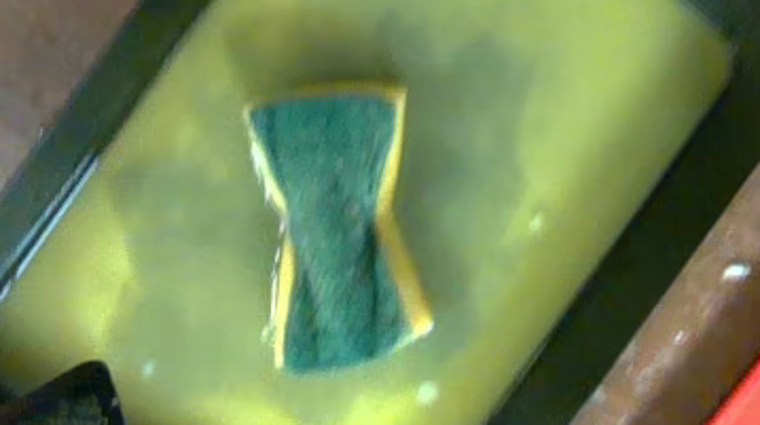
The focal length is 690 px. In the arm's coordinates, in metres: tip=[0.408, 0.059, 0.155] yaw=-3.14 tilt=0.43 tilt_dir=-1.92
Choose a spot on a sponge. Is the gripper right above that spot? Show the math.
Sponge: pixel (327, 132)
Going straight down, the gripper lands at: (394, 227)
Offset right in the image ≈ -0.023 m
Offset up in the image ≈ 0.034 m
Image right, in the arm's axes = (cos(yaw), sin(yaw)) = (cos(-3.14), sin(-3.14)) = (-1.000, -0.002)
Image up, in the arm's axes = (-sin(yaw), cos(yaw)) = (0.002, -1.000)
Move = offset right · image right + offset up · image up = -0.023 · (-1.000, -0.002) + 0.034 · (0.002, -1.000) = (0.023, -0.034) m
Goal = tip + move = (0.408, 0.059) + (0.023, -0.034) = (0.431, 0.025) m
Length of the move = √(0.023² + (-0.034)²) = 0.041 m
Lined up (within 0.02 m)? 0.041 ≥ 0.02, so no
